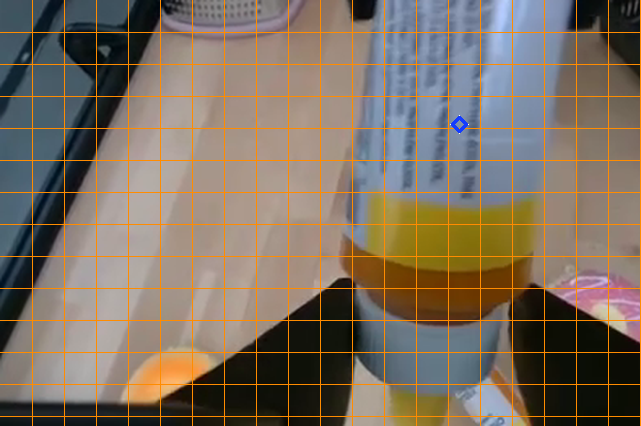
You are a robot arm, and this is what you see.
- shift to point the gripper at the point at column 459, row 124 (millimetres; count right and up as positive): 2, 40
